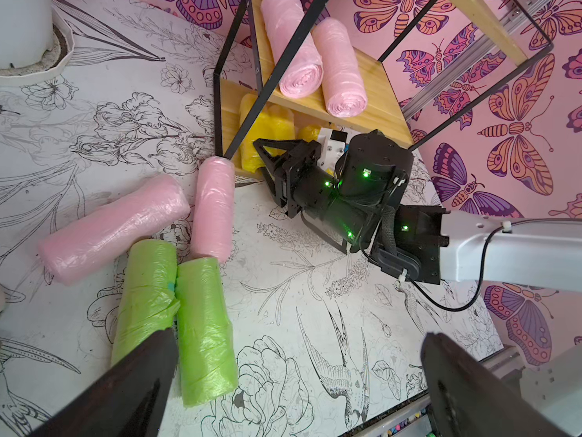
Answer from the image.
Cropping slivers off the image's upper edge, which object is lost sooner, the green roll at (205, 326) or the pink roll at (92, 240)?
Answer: the pink roll
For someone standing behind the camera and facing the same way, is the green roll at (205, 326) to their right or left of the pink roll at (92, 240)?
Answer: right
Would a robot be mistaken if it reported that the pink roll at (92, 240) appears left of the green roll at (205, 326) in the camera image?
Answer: no
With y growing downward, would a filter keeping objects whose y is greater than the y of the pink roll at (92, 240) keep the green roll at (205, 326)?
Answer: yes
